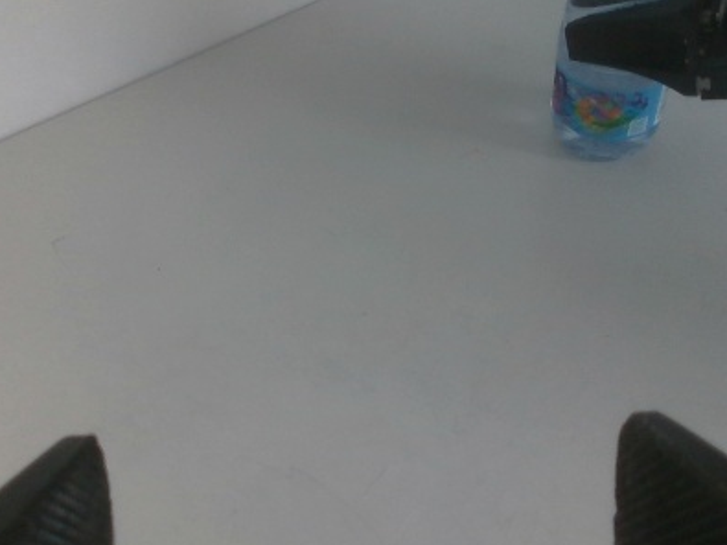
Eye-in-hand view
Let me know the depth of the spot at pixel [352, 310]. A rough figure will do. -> approx. 18 in
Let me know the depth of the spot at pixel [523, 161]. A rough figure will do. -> approx. 21 in
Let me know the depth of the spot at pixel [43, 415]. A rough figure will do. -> approx. 17 in
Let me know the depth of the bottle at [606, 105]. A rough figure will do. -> approx. 19 in
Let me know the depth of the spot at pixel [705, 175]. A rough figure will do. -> approx. 20 in
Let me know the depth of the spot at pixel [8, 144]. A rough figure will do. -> approx. 23 in
